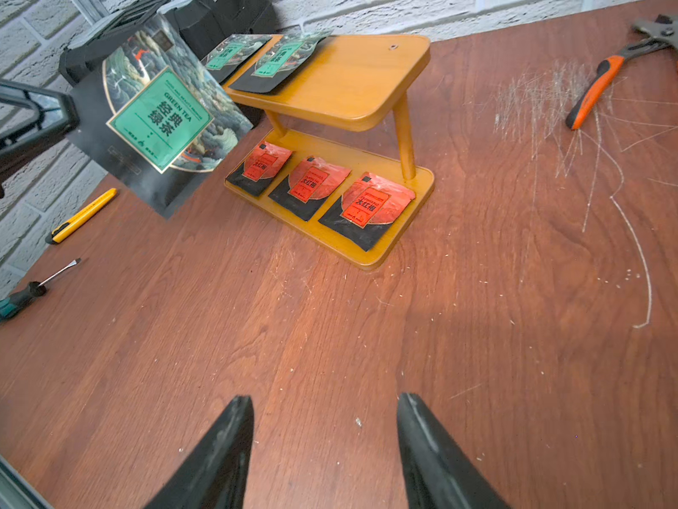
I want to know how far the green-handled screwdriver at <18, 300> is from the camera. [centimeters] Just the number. 43.0
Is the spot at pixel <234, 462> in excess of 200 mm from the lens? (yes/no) No
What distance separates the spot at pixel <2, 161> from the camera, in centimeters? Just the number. 14.9
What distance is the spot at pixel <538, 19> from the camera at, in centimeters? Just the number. 44.3
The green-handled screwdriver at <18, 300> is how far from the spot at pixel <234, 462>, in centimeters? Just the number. 60.1
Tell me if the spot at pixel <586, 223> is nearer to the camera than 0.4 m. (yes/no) Yes
